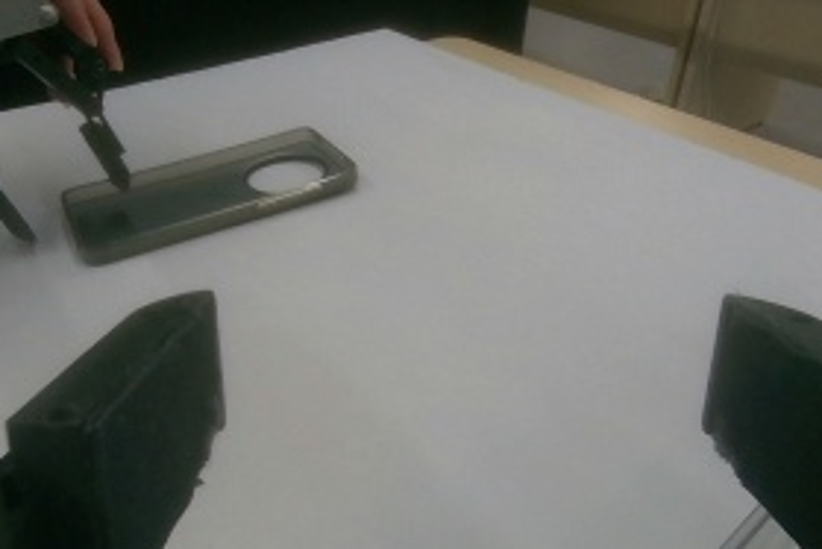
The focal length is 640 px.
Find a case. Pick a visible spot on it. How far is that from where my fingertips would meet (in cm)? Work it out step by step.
Where the fingertips would meet: at (458, 320), depth ≈ 11.2 cm
Case: at (204, 192), depth ≈ 39.1 cm
Ahead = object depth - fingertip depth = 39.1 - 11.2 = 27.9 cm
Right of the fingertips ≈ -13.4 cm
Down from the fingertips ≈ -6.2 cm
Straight-line distance = sqrt(ahead^2 + right^2 + down^2) = sqrt(27.9^2 + (-13.4)^2 + (-6.2)^2) = 31.6 cm
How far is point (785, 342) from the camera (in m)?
0.082
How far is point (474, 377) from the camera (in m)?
0.265
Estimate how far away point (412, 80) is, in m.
0.551
